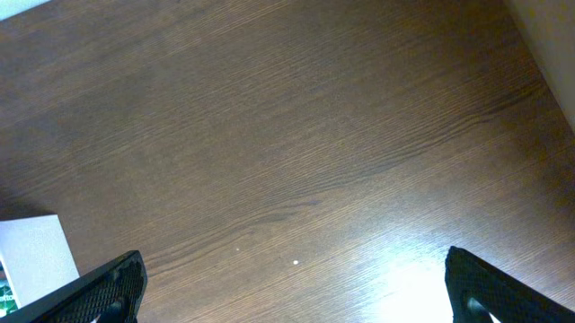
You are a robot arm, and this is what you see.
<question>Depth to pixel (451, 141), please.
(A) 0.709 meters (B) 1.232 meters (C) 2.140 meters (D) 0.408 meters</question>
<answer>(D)</answer>
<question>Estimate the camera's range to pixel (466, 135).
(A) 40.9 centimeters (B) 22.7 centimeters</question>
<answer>(A)</answer>
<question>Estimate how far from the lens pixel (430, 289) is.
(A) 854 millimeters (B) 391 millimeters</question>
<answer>(B)</answer>
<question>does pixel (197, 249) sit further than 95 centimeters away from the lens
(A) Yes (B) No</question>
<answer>(B)</answer>
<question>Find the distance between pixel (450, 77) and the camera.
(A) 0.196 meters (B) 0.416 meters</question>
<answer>(B)</answer>
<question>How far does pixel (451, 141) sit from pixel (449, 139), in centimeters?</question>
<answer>0.4 centimeters</answer>
